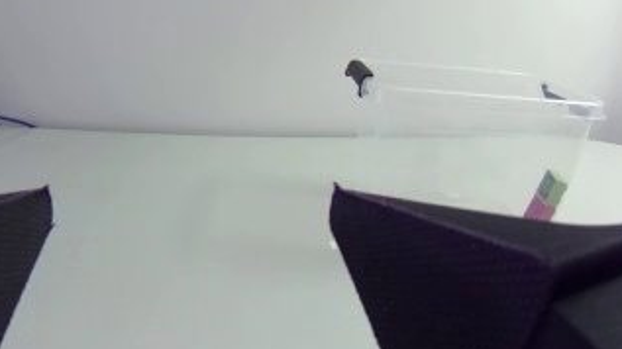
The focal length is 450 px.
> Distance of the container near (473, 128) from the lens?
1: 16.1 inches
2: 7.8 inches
1
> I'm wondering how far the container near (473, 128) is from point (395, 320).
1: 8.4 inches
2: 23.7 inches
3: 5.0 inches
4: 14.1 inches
4
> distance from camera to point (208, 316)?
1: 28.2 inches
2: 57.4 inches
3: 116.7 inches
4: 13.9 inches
4
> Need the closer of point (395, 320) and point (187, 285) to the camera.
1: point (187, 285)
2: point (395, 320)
2
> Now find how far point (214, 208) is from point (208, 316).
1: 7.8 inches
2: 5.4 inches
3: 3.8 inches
1
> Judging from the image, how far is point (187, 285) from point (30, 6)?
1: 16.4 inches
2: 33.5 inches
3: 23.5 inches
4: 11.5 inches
3
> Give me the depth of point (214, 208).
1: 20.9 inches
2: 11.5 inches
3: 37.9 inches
1
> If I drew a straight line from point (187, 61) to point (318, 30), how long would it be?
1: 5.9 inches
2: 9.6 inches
2
